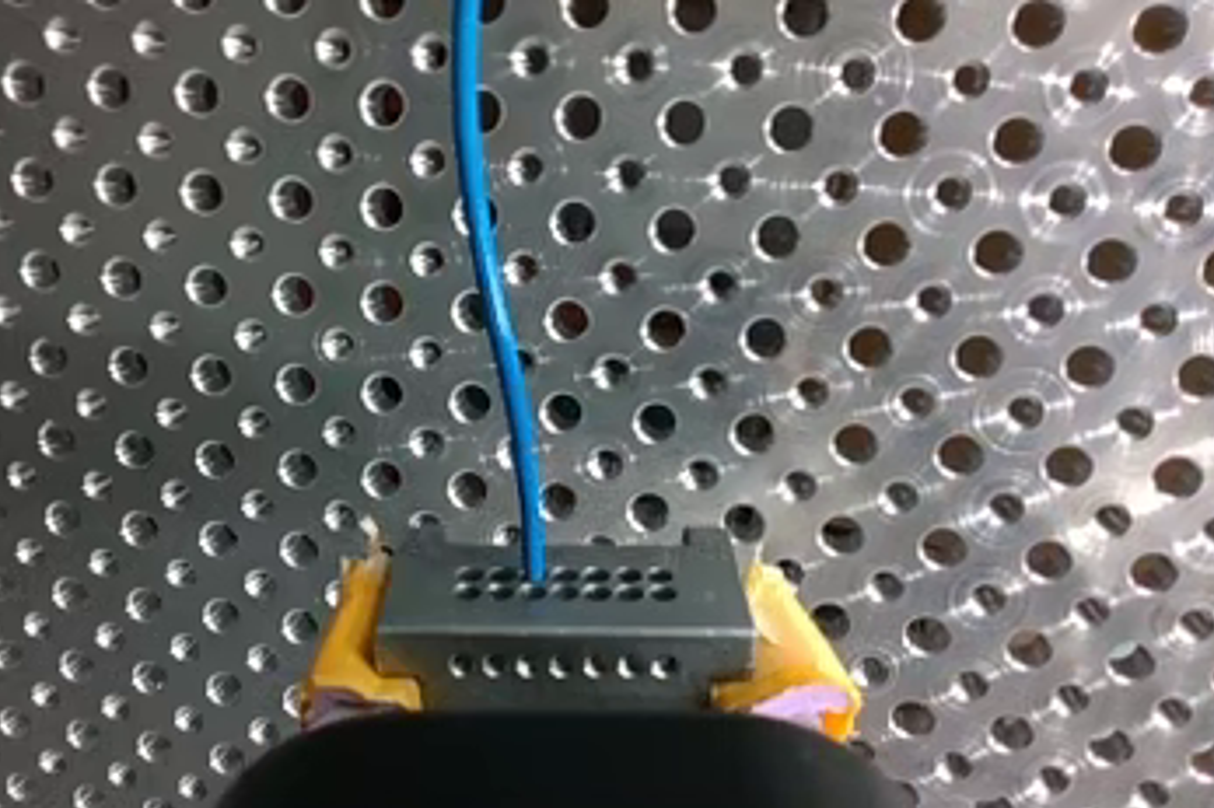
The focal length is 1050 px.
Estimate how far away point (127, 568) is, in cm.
25.7
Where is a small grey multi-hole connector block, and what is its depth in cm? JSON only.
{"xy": [613, 638], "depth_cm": 11.4}
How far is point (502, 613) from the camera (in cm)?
11.7
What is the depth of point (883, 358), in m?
0.210
